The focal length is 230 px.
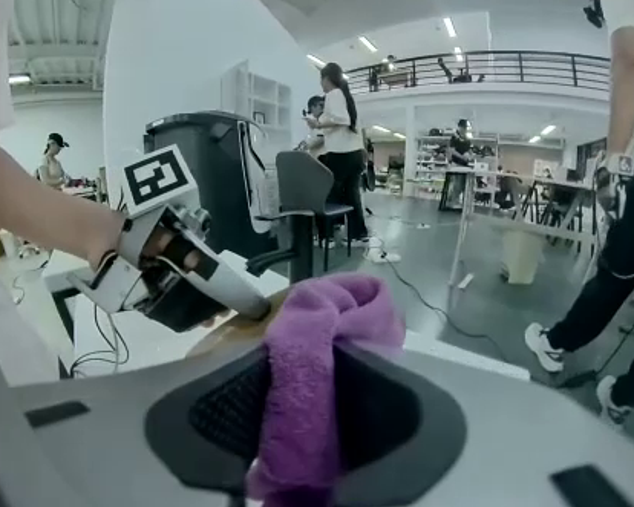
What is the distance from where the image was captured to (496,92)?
10.185 ft

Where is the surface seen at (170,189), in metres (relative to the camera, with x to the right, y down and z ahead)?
(-0.126, -0.053, 0.172)

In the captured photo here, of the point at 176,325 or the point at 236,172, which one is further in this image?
the point at 236,172

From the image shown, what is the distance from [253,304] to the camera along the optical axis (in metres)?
0.198

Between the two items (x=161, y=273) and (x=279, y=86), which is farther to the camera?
(x=279, y=86)

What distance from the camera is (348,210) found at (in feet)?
4.977

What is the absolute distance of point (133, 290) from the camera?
6.51 inches

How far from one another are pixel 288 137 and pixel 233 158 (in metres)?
1.864

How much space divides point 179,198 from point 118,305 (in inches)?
4.19

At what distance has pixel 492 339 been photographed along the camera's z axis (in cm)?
88.3

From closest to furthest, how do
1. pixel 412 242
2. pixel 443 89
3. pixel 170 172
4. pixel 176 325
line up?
pixel 170 172
pixel 176 325
pixel 412 242
pixel 443 89

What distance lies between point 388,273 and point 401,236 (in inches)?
32.88

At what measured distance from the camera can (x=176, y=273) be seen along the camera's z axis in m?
0.183

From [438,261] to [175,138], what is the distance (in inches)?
75.91

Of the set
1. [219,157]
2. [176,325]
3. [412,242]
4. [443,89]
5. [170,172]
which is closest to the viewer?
[170,172]

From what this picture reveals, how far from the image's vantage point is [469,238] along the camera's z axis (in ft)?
7.097

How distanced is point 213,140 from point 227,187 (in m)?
0.273

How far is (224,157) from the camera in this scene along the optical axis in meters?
1.126

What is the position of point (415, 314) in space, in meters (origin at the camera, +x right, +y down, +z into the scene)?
(0.485, 0.309, 1.096)

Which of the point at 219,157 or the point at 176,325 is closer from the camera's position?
the point at 176,325

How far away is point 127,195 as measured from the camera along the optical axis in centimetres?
15.8

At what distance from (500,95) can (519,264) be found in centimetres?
416.2

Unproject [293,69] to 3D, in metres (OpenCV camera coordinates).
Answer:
(-0.315, -2.515, 2.577)
